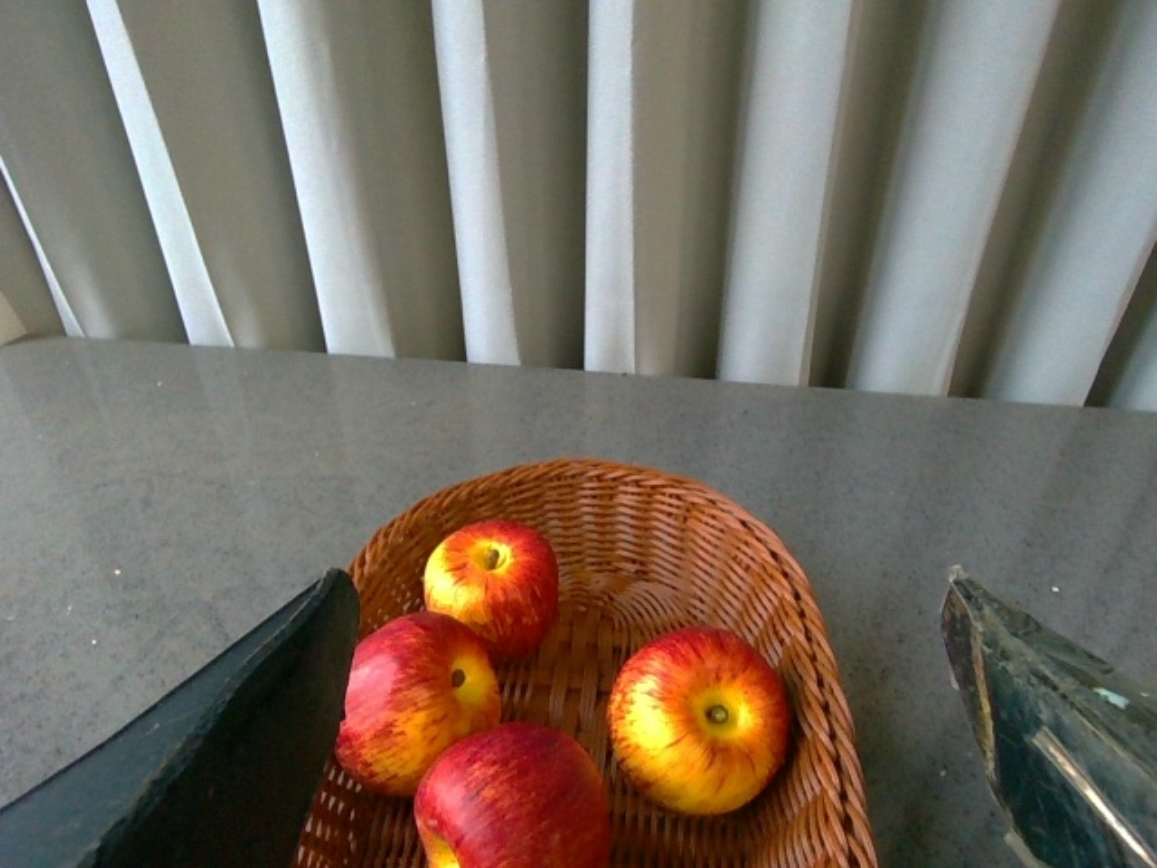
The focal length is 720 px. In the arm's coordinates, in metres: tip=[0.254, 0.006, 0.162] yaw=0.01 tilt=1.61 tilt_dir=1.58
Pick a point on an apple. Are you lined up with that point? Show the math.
Apple: at (516, 796)
Spot straight below the gripper: below the picture
Error right in the picture ≈ -0.025 m
Error up in the picture ≈ 0.073 m
Picture right, in the arm's axes = (cos(yaw), sin(yaw)) = (cos(0.01), sin(0.01)) = (1.000, 0.010)
Picture up, in the arm's axes = (-sin(yaw), cos(yaw)) = (-0.010, 1.000)
Move = error right × picture right + error up × picture up = -0.025 × (1.000, 0.010) + 0.073 × (-0.010, 1.000) = (-0.026, 0.073) m
New position = tip + move = (0.254, 0.006) + (-0.026, 0.073) = (0.228, 0.079) m
Distance to move = √((-0.026)² + 0.073²) = 0.077 m
Lined up (within 0.02 m)? 0.077 ≥ 0.02, so no
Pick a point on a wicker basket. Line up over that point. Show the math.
Wicker basket: at (660, 556)
Spot straight below the gripper: below the picture
Error right in the picture ≈ 0.046 m
Error up in the picture ≈ 0.270 m
Picture right, in the arm's axes = (cos(yaw), sin(yaw)) = (cos(0.01), sin(0.01)) = (1.000, 0.010)
Picture up, in the arm's axes = (-sin(yaw), cos(yaw)) = (-0.010, 1.000)
Move = error right × picture right + error up × picture up = 0.046 × (1.000, 0.010) + 0.270 × (-0.010, 1.000) = (0.043, 0.270) m
New position = tip + move = (0.254, 0.006) + (0.043, 0.270) = (0.297, 0.276) m
Distance to move = √(0.043² + 0.270²) = 0.273 m
Already lined up (within 0.02 m)? 0.273 ≥ 0.02, so no
